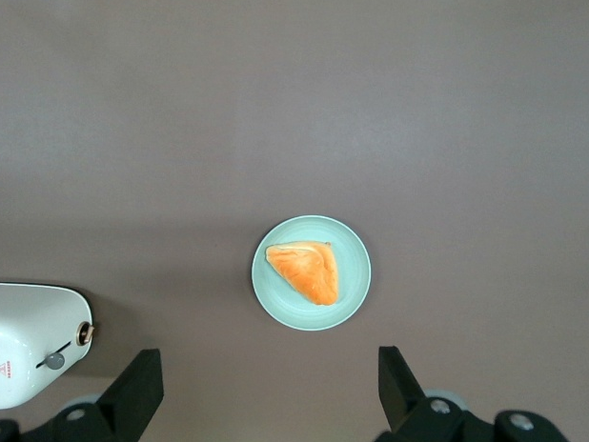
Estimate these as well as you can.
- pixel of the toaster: (26, 347)
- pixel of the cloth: No cloth visible
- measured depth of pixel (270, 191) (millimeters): 622
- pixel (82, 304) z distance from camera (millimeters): 618
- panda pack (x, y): No panda pack in this image
